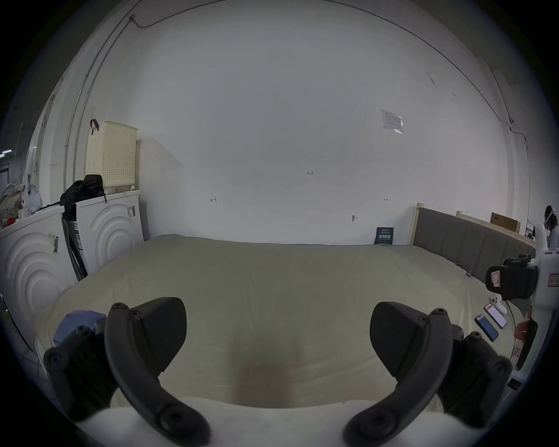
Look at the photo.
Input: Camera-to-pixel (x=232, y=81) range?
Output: Approx. 848 millimetres
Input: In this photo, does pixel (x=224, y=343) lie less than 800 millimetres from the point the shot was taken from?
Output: Yes
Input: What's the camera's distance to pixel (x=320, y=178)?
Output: Approx. 1035 millimetres
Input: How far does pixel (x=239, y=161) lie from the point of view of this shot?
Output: Approx. 997 millimetres
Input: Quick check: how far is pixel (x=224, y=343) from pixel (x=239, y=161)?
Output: Approx. 981 millimetres
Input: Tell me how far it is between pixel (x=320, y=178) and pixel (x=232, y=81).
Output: Approx. 949 millimetres
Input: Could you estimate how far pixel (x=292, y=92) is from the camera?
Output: Approx. 887 millimetres
